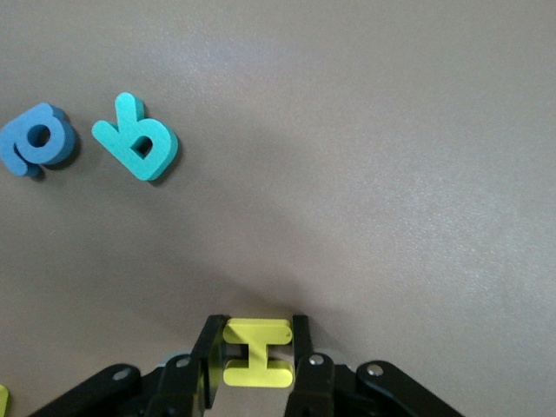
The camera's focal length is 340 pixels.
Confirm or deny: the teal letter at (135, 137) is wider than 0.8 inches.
yes

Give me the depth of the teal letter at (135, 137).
5.8 inches

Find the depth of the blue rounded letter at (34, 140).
6.0 inches

